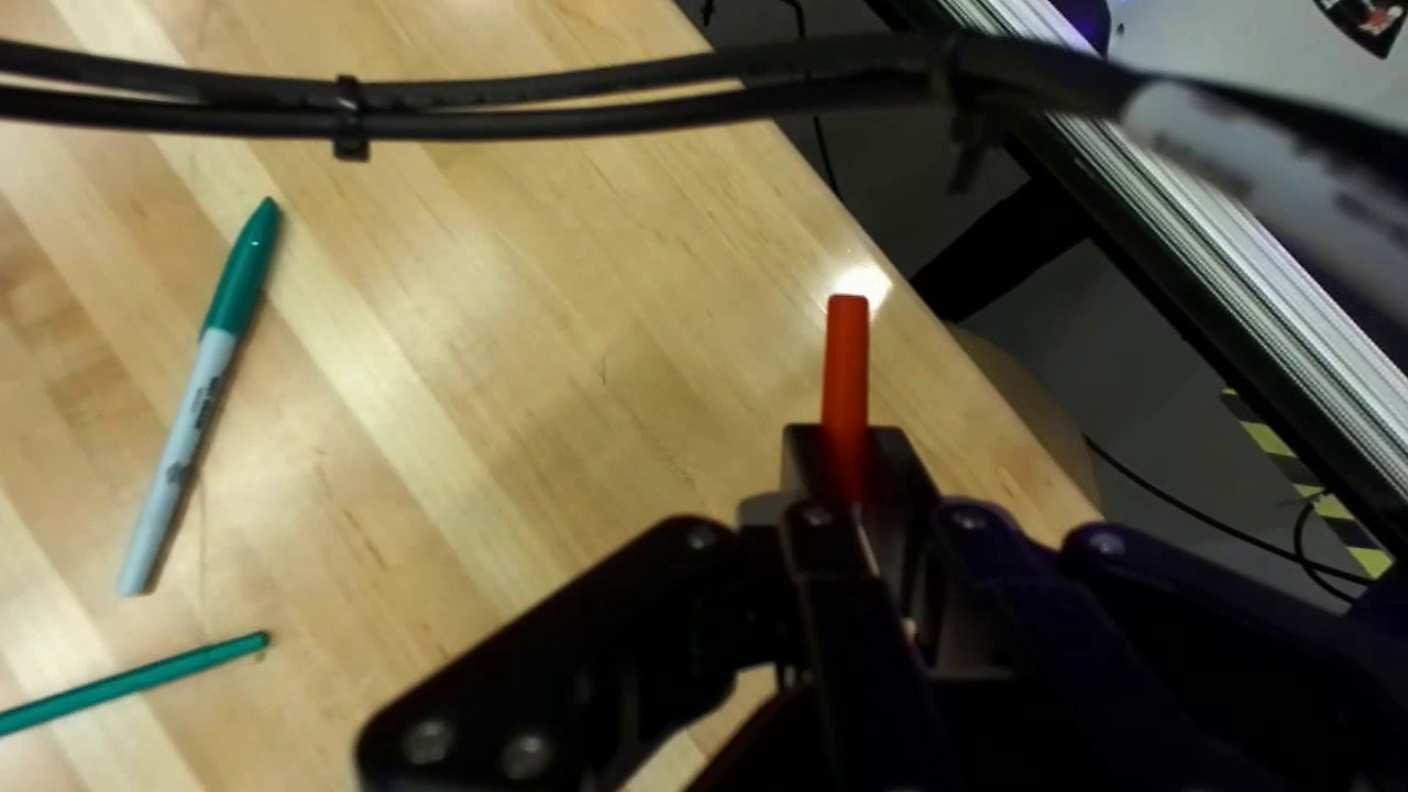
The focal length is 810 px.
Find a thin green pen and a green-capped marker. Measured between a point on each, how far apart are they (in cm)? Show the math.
Thin green pen: at (132, 683), depth ≈ 26.5 cm
Green-capped marker: at (199, 396), depth ≈ 28.4 cm
Gap in the image plane ≈ 9.5 cm
Depth gap = 28.4 - 26.5 = 1.9 cm
Total distance = √(gap in the image plane² + depth gap²) = √(9.5² + 1.9²) = 9.7 cm
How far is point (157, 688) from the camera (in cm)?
27.2
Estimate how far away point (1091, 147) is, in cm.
40.5
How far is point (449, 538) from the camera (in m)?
0.293
